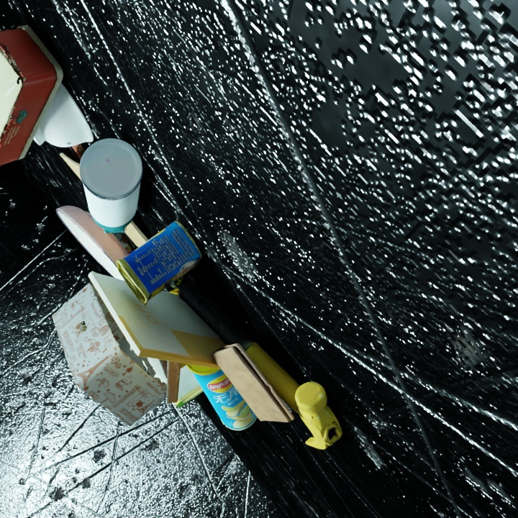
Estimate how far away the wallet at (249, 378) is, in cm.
74.5
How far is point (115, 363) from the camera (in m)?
0.86
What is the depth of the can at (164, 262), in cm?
77.1
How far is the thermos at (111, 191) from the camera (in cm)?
80.2
